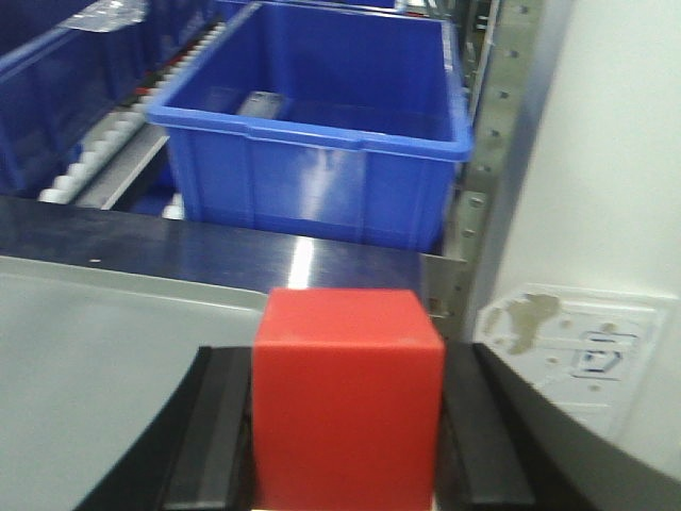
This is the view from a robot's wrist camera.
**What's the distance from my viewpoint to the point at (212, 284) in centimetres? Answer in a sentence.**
The camera is 50.2 cm from the point at (212, 284).

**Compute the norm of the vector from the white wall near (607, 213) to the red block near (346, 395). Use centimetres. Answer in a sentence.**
They're about 84.5 cm apart.

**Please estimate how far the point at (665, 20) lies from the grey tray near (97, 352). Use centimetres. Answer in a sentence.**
The distance is about 76.7 cm.

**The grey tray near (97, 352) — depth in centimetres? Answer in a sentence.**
That's 43.1 cm.

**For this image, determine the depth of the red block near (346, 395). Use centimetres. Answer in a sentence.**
It's roughly 9.1 cm from the lens.

